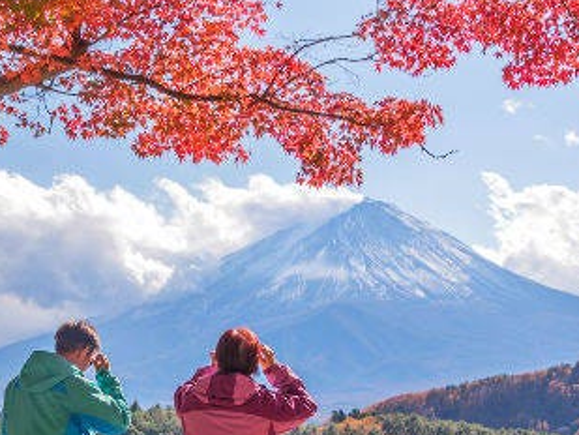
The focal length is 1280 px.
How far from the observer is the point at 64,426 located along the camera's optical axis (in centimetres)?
658

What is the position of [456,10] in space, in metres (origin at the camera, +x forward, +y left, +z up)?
(9.56, -1.19, 1.50)

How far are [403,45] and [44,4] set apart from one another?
9.63 feet

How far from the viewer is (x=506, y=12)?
9.29 meters

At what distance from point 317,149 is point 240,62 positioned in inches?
34.4

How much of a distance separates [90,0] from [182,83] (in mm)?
1098

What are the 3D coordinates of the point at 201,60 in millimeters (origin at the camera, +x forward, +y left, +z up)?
(9665, 664, 1175)

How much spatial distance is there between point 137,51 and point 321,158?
1602 mm

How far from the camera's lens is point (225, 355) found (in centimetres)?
640

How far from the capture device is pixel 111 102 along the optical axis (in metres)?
9.91

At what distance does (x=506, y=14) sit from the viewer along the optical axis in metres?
9.30

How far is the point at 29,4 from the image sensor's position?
8207 mm

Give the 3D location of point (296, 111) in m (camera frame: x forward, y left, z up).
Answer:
(9.76, -0.05, 0.80)

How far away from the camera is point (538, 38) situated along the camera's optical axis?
9262 millimetres

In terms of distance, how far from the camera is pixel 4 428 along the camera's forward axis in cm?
686

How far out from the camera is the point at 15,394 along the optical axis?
6.67 meters
